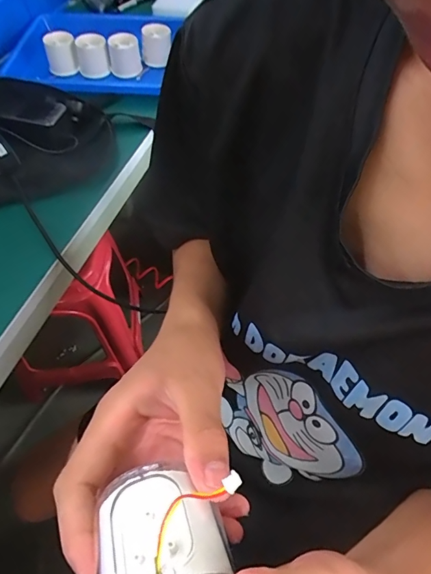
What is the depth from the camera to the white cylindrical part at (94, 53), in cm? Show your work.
Opposite edges: (93, 32), (93, 79)
Physical size across the line of sight: about 8.1 cm
Size in pixels = 79 - 32 = 47 px
Focal length: about 420 px
Distance = focal length * physical size / size in pixels = 420 * 8.1 / 47 = 72.4 cm
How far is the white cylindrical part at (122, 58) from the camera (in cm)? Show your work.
Opposite edges: (124, 32), (124, 79)
Physical size across the line of sight: about 8.2 cm
Size in pixels = 79 - 32 = 47 px
Distance = focal length * physical size / size in pixels = 420 * 8.2 / 47 = 73.3 cm
